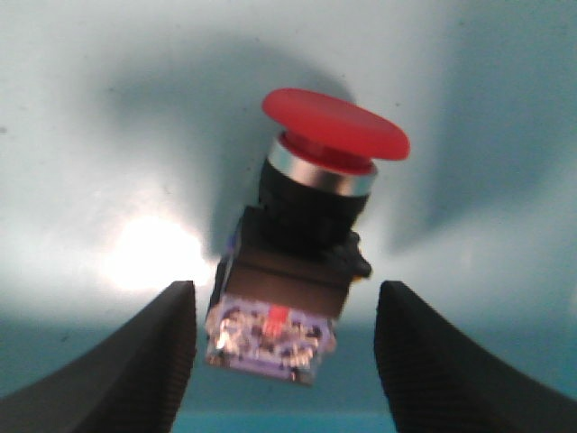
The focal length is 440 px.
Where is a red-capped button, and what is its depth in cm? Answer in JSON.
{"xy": [331, 122], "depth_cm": 10.8}
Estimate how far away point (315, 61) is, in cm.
13.7
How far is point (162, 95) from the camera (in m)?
0.139
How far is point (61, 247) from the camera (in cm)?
15.5
